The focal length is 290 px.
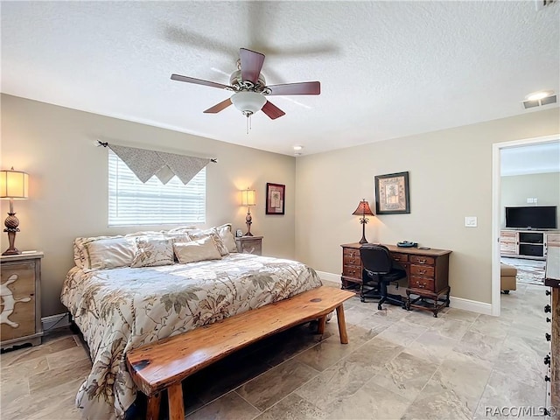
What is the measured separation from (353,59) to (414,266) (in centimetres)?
275

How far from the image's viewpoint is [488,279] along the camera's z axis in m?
3.61

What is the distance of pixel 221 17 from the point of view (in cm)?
178

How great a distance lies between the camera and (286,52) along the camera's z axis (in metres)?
2.15

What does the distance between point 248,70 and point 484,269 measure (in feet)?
12.2

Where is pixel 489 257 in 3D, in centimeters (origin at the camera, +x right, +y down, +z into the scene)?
(265, 60, 361)

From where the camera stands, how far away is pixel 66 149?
3252 mm

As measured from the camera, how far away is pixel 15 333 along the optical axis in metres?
2.64

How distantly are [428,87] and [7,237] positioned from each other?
4404 millimetres

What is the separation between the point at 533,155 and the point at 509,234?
11.0 feet

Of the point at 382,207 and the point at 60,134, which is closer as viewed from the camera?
the point at 60,134

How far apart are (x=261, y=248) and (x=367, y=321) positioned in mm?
2102

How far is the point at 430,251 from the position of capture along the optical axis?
12.5 ft

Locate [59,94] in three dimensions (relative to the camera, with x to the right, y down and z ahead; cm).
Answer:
(-224, -118, 290)

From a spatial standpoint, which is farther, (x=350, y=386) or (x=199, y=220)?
(x=199, y=220)

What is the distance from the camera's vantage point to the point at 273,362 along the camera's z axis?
2.44m

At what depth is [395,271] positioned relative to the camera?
3998mm

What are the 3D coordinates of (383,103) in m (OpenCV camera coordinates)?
(1.13, -1.16, 3.12)

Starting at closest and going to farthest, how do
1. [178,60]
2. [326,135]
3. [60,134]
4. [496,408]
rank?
[496,408], [178,60], [60,134], [326,135]

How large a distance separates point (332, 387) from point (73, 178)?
3.45 m

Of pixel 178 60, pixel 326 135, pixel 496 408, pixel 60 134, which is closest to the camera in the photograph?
pixel 496 408

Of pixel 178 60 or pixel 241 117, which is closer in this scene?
pixel 178 60

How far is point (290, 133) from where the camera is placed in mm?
4266
